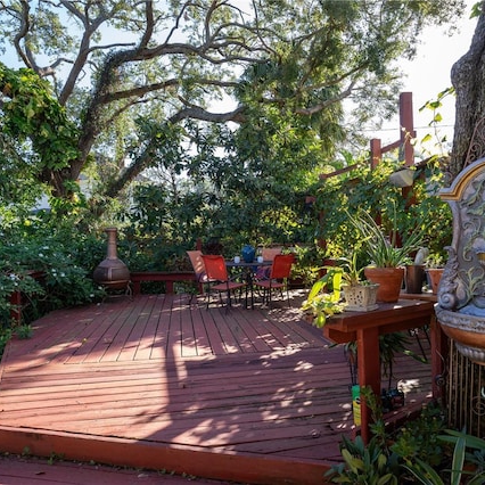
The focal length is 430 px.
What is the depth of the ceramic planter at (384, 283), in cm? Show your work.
Edge pixels: (364, 273), (404, 273)
True span ≈ 20.6 cm
Span in the image = 404 - 364 = 40 px
Depth = focal length · true span / span in the image = 430 · 20.6 / 40 = 221.4 cm
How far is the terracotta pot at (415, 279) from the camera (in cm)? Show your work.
Edge pixels: (414, 264), (414, 294)
True span ≈ 17.7 cm
Span in the image = 294 - 264 = 30 px
Depth = focal length · true span / span in the image = 430 · 17.7 / 30 = 253.7 cm
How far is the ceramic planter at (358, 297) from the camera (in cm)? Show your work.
Edge pixels: (343, 297), (376, 297)
True span ≈ 15.9 cm
Span in the image = 376 - 343 = 33 px
Depth = focal length · true span / span in the image = 430 · 15.9 / 33 = 207.2 cm
